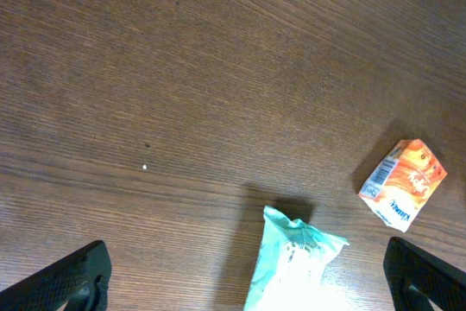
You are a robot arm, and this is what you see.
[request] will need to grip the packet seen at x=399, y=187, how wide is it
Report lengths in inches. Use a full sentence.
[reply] In reality, the packet seen at x=399, y=187 is 2.2 inches wide.
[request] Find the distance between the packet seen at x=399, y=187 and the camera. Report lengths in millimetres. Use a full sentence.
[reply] Relative to the camera, the packet seen at x=399, y=187 sits at a depth of 256 millimetres.
